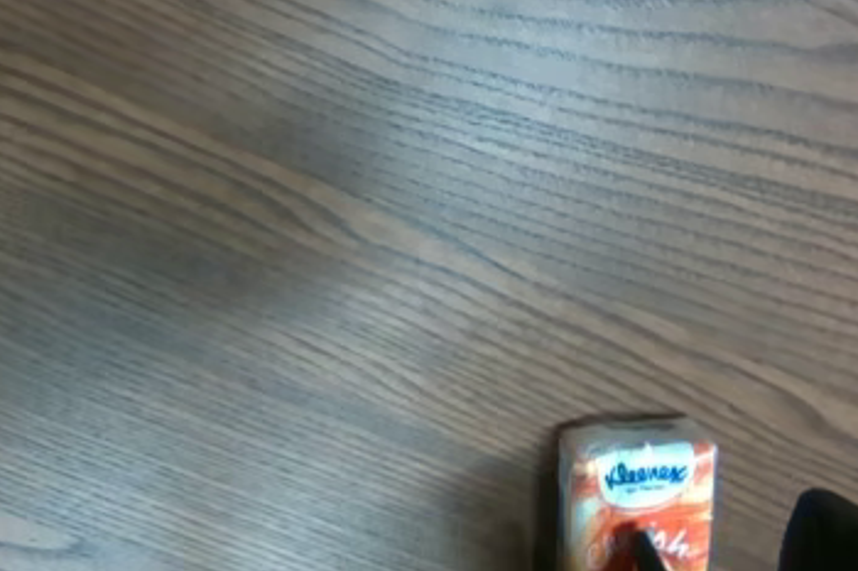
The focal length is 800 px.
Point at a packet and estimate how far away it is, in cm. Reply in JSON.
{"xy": [638, 464], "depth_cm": 28.1}
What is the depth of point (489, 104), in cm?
26.9
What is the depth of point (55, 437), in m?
0.290
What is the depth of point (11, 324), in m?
0.279
